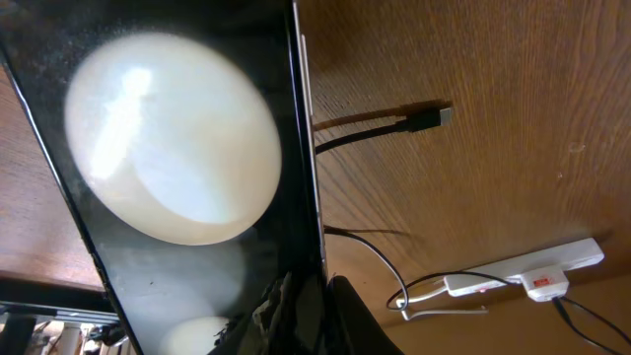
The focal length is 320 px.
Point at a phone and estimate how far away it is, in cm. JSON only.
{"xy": [246, 280], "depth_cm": 9.7}
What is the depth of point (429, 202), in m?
0.28
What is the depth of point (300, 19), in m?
0.13
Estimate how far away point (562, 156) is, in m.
0.25
